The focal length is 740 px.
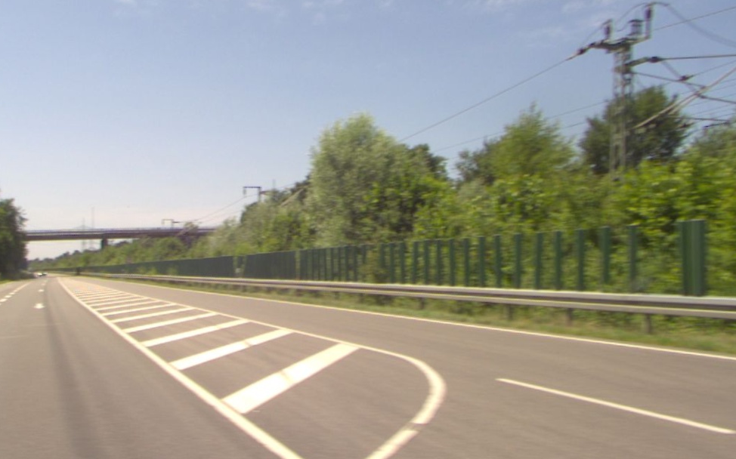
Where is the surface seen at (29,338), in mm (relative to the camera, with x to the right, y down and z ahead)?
(-7369, 2270, 15150)

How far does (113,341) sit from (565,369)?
347 inches

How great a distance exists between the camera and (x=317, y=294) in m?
28.5

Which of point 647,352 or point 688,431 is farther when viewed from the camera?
point 647,352

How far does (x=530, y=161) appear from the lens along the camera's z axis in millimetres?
23621

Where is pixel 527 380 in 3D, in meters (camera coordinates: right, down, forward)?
(1.83, 1.73, 9.12)

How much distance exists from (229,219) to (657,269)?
46122mm

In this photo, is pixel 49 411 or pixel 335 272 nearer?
pixel 49 411

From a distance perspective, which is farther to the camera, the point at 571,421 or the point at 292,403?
the point at 292,403

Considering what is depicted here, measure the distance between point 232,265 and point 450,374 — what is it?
1223 inches

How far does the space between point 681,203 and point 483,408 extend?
36.8ft

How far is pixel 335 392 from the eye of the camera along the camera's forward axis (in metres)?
8.48

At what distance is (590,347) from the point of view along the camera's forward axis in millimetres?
12546

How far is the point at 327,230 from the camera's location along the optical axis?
3436 centimetres

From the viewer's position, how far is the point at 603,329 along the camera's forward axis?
15.1 meters

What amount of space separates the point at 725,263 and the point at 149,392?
11.7 meters

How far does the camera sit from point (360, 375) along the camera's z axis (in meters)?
9.63

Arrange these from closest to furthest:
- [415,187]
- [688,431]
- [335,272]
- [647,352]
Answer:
[688,431] → [647,352] → [335,272] → [415,187]

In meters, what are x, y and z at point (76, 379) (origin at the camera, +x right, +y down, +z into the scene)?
(-3.94, 1.95, 9.51)

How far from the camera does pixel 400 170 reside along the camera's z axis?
99.6 feet

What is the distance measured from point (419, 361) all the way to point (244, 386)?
2987 mm

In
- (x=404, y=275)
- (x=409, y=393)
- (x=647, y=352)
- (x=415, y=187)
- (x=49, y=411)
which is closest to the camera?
(x=49, y=411)

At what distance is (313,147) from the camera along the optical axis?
3250 centimetres
